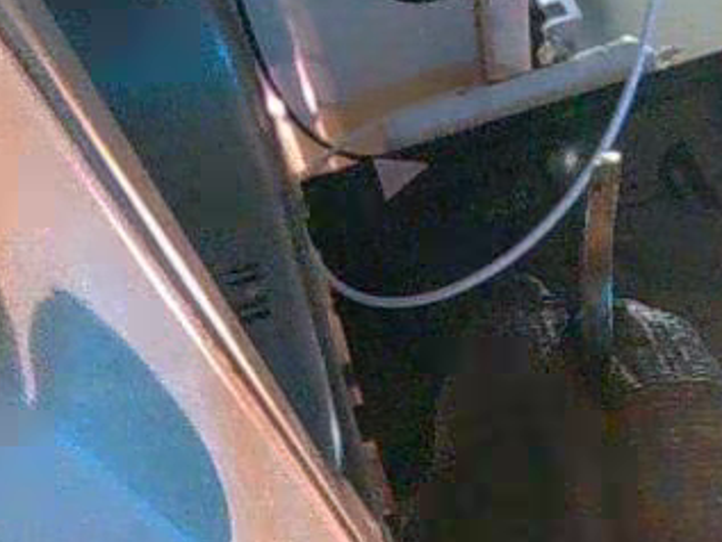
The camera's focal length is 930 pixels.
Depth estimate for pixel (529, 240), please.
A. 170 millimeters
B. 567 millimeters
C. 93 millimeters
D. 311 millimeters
B. 567 millimeters
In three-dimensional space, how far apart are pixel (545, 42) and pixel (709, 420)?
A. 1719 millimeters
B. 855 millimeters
B. 855 millimeters
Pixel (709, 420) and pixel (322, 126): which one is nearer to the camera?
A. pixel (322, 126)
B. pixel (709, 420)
B. pixel (709, 420)
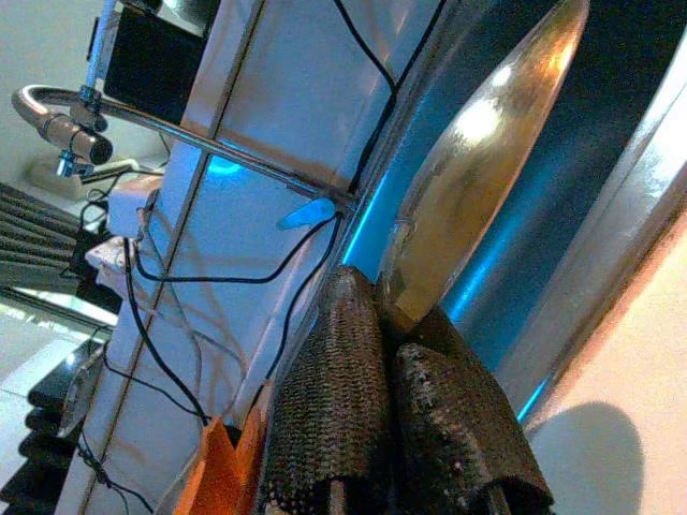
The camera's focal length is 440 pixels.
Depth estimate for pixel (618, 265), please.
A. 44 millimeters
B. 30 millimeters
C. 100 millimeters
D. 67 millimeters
C. 100 millimeters
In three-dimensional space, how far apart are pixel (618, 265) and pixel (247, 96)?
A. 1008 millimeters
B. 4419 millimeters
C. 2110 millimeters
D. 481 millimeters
D. 481 millimeters
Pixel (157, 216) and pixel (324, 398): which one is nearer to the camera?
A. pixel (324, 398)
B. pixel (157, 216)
A. pixel (324, 398)
